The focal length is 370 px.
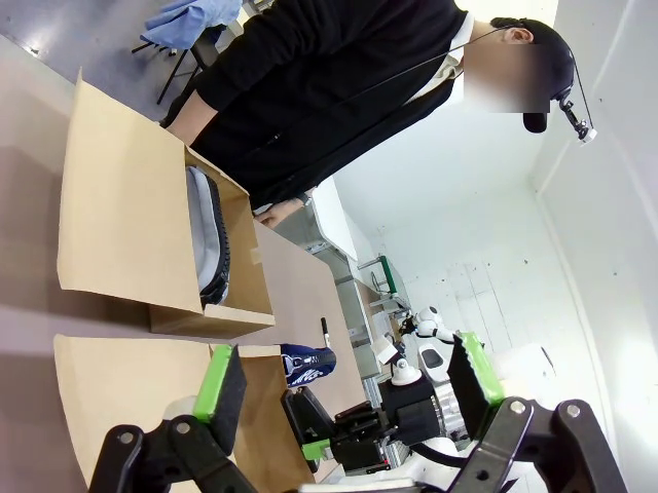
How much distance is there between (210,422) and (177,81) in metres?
2.643

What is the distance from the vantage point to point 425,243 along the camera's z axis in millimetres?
3811

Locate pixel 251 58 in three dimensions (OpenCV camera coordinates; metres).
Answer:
(-0.130, -0.326, 0.561)

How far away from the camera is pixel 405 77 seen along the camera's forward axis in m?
0.649

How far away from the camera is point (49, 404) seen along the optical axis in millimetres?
251

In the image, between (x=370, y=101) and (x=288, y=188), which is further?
(x=288, y=188)

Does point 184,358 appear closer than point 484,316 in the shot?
Yes

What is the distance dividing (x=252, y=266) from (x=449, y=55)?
548 mm

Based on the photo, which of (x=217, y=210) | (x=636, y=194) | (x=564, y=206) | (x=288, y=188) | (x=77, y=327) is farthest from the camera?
(x=564, y=206)

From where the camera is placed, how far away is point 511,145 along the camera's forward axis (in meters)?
3.122

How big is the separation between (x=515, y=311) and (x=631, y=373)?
130.5 centimetres

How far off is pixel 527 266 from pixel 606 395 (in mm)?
1529

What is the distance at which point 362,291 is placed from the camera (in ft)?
7.476

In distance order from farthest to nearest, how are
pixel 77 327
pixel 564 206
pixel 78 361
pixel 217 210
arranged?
pixel 564 206, pixel 217 210, pixel 77 327, pixel 78 361

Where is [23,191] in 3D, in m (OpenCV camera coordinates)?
(-0.316, -0.063, 0.290)

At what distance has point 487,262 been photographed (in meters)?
3.506

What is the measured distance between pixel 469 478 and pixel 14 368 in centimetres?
34.8

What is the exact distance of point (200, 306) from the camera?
0.397 metres

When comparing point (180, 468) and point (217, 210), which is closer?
point (180, 468)

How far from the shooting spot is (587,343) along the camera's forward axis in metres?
2.845

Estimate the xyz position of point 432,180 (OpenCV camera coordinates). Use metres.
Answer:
(0.987, -0.685, 3.428)

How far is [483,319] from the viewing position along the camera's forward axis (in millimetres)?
3321

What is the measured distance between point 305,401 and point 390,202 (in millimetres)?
3304
